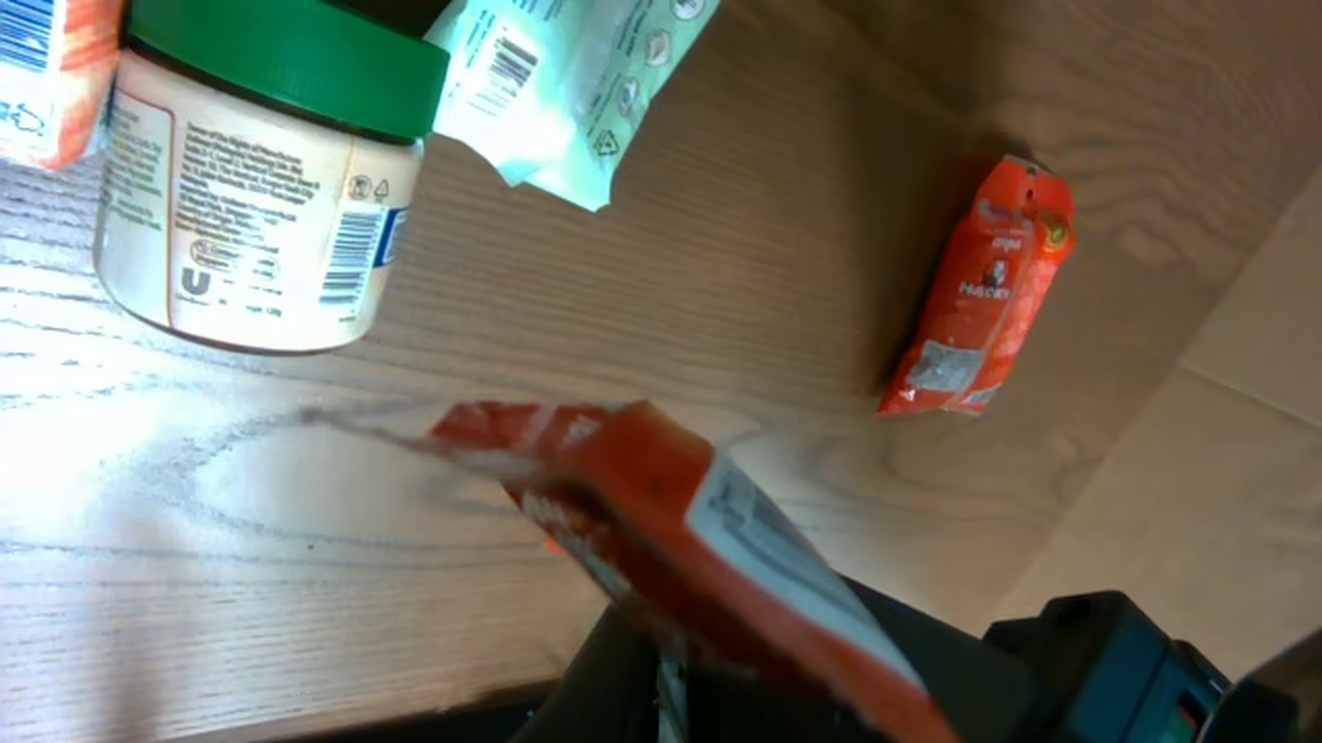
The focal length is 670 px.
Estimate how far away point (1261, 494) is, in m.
0.676
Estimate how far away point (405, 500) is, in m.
0.291
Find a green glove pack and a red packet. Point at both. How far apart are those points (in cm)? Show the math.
Green glove pack: pixel (562, 62), depth: about 20.6 cm
Red packet: pixel (1013, 240), depth: about 36.5 cm
Offset across the image: about 22.3 cm
Depth offset = 36.5 - 20.6 = 15.9 cm
Straight-line distance = sqrt(offset across the image^2 + depth offset^2) = sqrt(22.3^2 + 15.9^2) = 27.4 cm
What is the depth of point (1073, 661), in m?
0.110
